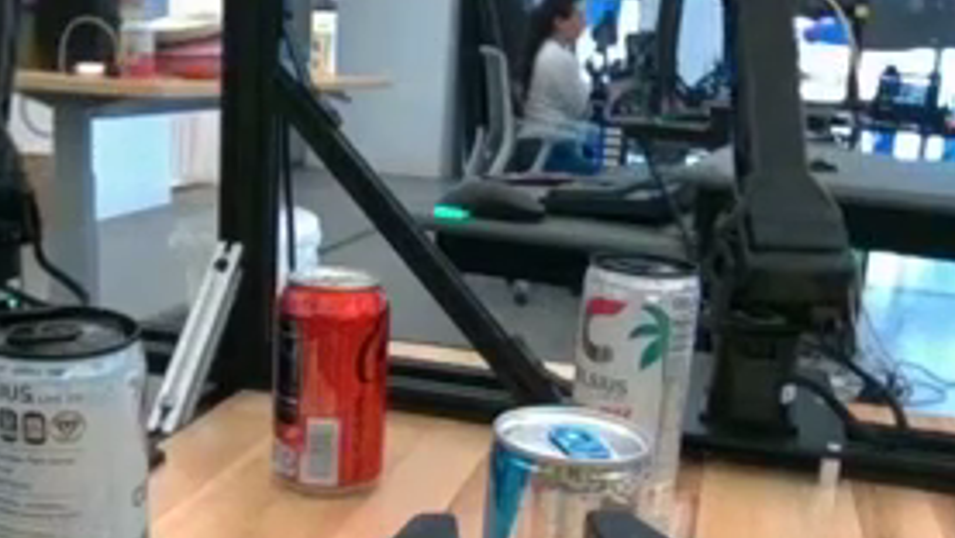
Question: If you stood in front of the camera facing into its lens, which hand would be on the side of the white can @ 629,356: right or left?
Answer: left

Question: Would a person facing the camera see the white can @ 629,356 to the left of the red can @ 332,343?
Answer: yes

